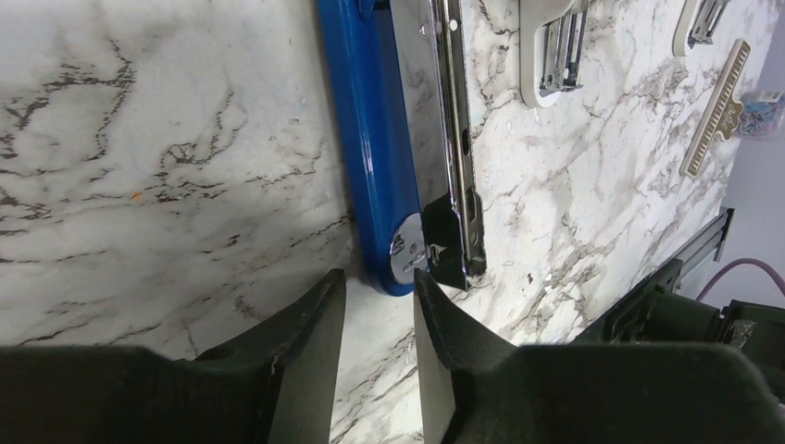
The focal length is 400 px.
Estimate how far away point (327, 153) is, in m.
0.134
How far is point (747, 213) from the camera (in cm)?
60.1
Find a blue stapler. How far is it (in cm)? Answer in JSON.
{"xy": [393, 41], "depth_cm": 12.2}
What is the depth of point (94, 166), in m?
0.094
